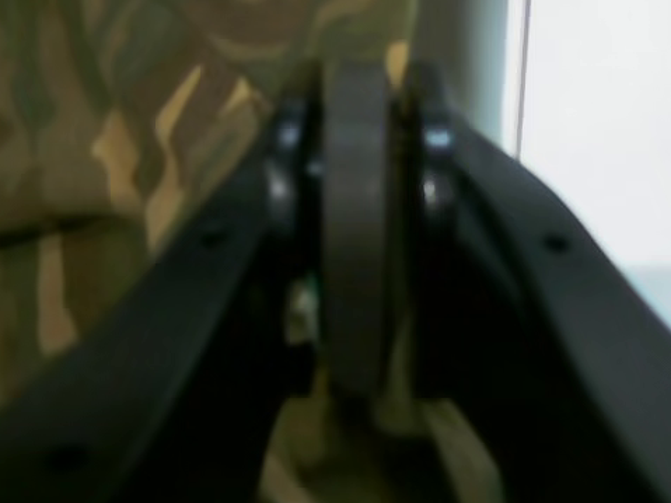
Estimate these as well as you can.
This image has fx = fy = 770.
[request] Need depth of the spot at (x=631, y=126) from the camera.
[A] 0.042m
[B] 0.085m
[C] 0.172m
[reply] [C]
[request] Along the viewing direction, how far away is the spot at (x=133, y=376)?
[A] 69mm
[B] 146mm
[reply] [A]
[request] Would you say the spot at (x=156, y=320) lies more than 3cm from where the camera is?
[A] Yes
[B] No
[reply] [A]
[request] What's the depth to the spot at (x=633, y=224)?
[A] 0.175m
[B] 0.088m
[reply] [A]
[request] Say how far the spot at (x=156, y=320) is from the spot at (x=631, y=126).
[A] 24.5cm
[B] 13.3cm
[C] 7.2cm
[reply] [B]
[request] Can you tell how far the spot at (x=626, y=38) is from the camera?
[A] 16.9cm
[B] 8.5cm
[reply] [A]
